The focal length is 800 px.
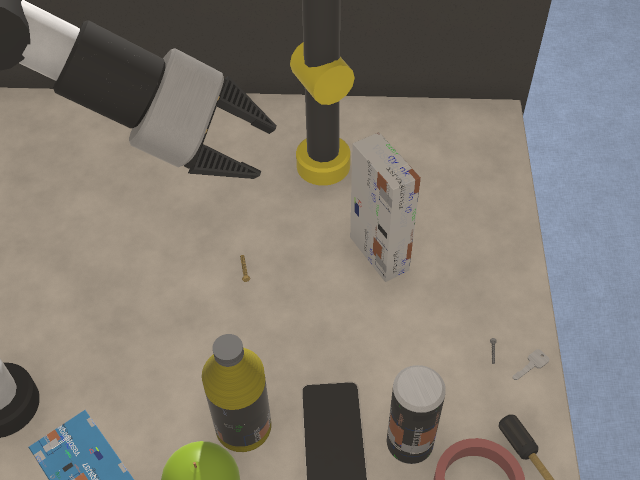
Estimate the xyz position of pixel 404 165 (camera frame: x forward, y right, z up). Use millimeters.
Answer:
(927, 99, 87)

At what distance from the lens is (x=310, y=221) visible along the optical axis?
43.80 inches

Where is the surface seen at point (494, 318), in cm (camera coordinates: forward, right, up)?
(100.8, 22.1, -10.0)

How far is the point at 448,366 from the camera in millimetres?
965

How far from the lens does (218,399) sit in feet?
2.647

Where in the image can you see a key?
(533, 363)

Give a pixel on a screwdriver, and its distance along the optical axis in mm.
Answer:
(522,442), 877 mm

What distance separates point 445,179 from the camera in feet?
3.803

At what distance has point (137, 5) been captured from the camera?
45.81 inches

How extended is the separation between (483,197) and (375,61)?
273mm

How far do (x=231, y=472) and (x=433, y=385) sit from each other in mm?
227

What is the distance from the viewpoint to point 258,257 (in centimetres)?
107.4

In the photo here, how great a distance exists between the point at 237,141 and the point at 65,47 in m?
0.564

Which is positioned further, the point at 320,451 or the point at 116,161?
the point at 116,161

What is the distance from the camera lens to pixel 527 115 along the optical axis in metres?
2.350

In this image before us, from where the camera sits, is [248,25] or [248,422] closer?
[248,422]

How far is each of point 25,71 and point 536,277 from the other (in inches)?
33.51

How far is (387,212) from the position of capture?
0.945m
